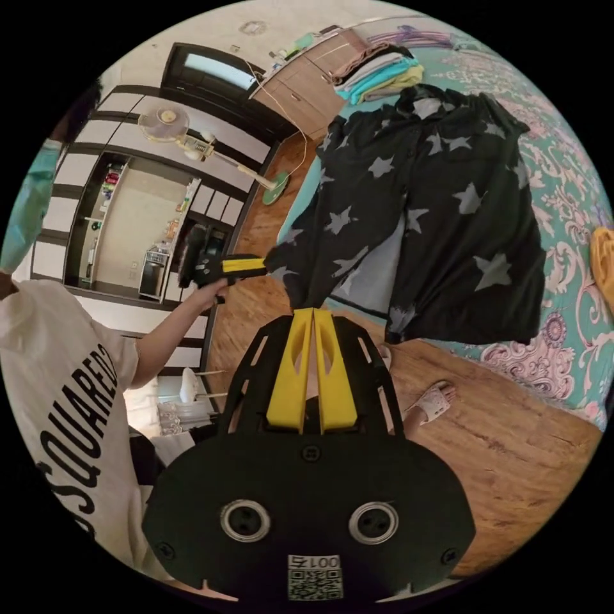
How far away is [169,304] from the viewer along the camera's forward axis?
225.7 cm

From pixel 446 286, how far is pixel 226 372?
2.64 m

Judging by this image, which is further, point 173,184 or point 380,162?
point 173,184

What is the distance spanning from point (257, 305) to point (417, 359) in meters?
1.56

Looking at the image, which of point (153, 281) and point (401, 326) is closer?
point (401, 326)

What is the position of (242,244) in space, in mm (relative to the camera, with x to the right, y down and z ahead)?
(-971, -983, 2401)

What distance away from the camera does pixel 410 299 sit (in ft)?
0.88

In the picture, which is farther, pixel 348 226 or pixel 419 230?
pixel 348 226

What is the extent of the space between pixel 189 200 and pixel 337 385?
303.1cm

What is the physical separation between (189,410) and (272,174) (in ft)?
10.64

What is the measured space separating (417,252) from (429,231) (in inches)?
1.88

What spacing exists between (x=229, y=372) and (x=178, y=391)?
1.13 meters

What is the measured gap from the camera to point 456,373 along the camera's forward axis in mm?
638

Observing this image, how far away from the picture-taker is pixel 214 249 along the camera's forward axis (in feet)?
8.28

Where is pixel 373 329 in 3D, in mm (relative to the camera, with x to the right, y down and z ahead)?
(351, 92, 947)

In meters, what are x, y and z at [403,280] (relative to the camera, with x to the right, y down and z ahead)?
(0.160, -0.054, 0.278)

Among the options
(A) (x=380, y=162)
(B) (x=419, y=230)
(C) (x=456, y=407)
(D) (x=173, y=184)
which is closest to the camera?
(B) (x=419, y=230)

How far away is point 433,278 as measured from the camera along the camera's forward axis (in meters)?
0.24

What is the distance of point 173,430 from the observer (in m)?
1.15

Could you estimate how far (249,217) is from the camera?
2.40 metres

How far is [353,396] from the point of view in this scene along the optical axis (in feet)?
0.22

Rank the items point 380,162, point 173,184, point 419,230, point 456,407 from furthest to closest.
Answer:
point 173,184 → point 456,407 → point 380,162 → point 419,230

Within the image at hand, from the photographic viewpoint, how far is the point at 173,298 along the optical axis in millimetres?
2301
